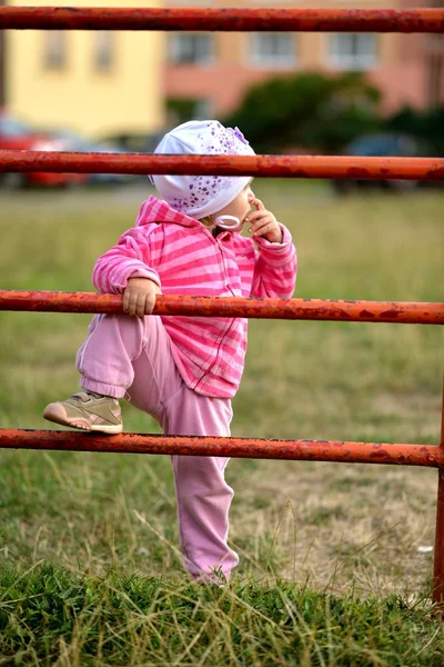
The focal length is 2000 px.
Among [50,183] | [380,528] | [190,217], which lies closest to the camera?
[190,217]

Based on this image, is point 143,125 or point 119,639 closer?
point 119,639

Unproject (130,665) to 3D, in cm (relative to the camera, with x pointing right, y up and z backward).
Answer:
(-17, -61, -368)

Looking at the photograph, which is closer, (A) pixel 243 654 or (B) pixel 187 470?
(A) pixel 243 654

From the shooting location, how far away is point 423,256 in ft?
52.9

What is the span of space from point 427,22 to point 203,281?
35.2 inches

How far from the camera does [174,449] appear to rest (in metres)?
4.17

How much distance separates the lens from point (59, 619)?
13.0 ft

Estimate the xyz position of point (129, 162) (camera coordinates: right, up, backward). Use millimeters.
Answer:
(-185, 340, -3979)

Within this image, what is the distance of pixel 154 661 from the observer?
3725 millimetres

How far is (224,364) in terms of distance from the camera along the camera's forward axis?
4.63 m

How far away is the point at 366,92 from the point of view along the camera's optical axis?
54.4 m

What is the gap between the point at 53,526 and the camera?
5881 mm

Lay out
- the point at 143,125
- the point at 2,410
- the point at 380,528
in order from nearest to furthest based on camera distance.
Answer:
the point at 380,528 < the point at 2,410 < the point at 143,125

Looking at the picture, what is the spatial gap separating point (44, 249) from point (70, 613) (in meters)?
12.6

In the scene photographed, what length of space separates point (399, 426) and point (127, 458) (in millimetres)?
1436

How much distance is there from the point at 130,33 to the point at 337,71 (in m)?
7.30

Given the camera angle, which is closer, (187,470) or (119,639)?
(119,639)

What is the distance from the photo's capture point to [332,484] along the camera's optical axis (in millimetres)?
6834

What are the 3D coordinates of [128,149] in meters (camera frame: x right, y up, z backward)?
(-1.95, 3.82, -41.54)

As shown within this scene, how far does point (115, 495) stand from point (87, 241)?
11.2 m

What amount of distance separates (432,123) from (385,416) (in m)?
35.3

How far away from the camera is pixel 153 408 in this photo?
4657mm
